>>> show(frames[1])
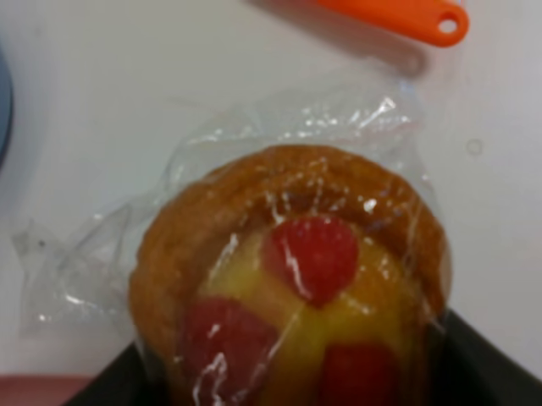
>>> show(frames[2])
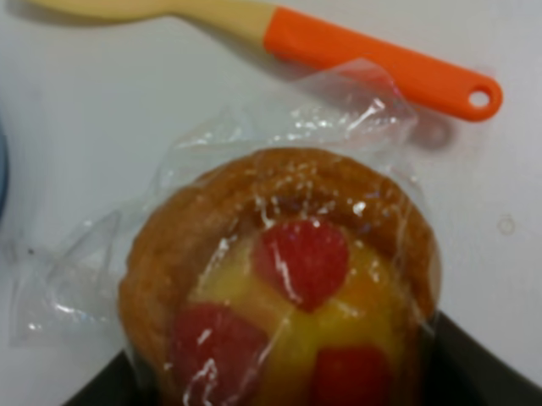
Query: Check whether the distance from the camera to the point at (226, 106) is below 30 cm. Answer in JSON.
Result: {"value": true}
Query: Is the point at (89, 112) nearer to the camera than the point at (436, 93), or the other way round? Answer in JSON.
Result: {"value": "point at (436, 93)"}
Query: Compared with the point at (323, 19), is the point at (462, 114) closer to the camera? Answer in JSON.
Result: {"value": true}
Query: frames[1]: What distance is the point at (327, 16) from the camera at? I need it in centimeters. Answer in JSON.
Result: {"value_cm": 17.3}
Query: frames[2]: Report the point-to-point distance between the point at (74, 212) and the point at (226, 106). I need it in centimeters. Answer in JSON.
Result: {"value_cm": 6.1}
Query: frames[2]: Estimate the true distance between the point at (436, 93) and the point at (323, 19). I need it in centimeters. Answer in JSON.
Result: {"value_cm": 4.6}
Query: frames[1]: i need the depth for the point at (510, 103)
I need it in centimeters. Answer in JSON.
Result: {"value_cm": 16.1}
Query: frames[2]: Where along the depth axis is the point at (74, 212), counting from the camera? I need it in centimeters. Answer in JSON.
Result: {"value_cm": 17.0}
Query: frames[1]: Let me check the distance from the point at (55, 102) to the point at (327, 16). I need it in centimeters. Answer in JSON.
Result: {"value_cm": 10.2}
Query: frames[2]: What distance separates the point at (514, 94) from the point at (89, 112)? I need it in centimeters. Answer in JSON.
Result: {"value_cm": 13.3}
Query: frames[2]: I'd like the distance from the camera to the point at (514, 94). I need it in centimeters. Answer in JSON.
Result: {"value_cm": 14.8}
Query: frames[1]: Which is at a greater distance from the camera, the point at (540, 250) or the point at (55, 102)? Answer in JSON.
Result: {"value": "point at (55, 102)"}
